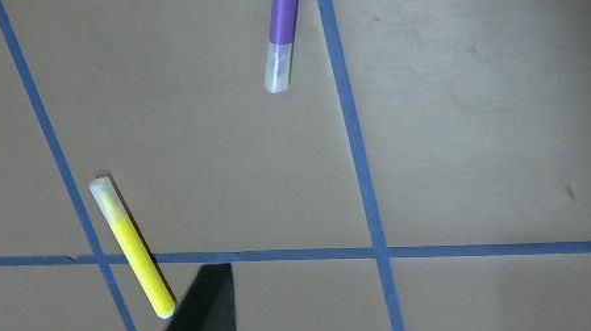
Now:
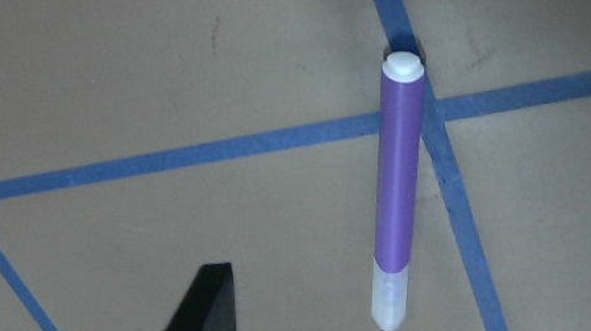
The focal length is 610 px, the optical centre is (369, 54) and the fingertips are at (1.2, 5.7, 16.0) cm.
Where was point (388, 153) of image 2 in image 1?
out of view
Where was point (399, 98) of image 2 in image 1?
out of view
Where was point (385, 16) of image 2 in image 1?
out of view
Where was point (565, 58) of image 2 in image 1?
out of view
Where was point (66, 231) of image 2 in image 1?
[64, 17]
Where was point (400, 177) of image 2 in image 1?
out of view
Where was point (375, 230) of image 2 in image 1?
[270, 17]
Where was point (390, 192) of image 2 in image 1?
out of view
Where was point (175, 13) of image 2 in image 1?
out of view
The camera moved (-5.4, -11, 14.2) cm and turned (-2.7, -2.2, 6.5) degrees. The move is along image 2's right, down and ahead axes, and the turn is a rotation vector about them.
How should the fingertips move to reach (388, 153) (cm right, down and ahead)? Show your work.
Same point in image 1: out of view, so can't triangulate
Estimated depth ≈ 22.9 cm
Right of the camera = (x - centre x) × depth / focal length = (388 - 369) × 22.9 / 610 = 0.7 cm
Down from the camera = (y - centre y) × depth / focal length = (153 - 54) × 22.9 / 610 = 3.7 cm
Offset = (right, down, depth) - fingertips = (0.7, 3.7, 22.9) - (1.2, 5.7, 16.0) = (-0.5, -2.0, 6.9) cm
If I closed now, would that point be between the fingertips? no
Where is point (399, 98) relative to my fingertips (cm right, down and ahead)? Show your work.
Same point in image 1: out of view, so can't triangulate
Estimated depth ≈ 21.7 cm
Right of the camera = (x - centre x) × depth / focal length = (399 - 369) × 21.7 / 610 = 1.1 cm
Down from the camera = (y - centre y) × depth / focal length = (98 - 54) × 21.7 / 610 = 1.6 cm
Offset = (right, down, depth) - fingertips = (1.1, 1.6, 21.7) - (1.2, 5.7, 16.0) = (-0.1, -4.1, 5.7) cm
If I closed now, would that point be between the fingertips? no
